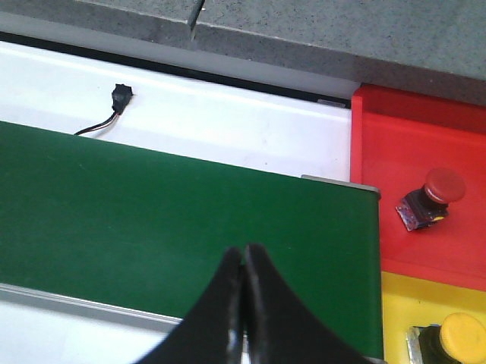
- Would a rightward sideways sweep of the gripper, in the camera's view, be the direction that could clip the belt at pixel [152, 213]?
- No.
- If I tell someone standing where the camera is to look left of the red button at pixel [432, 196] to find the belt at pixel [152, 213], is that correct advice?
- Yes.
- Would turning the camera right reduce the error in centring the yellow tray at pixel [410, 303]?
- Yes.
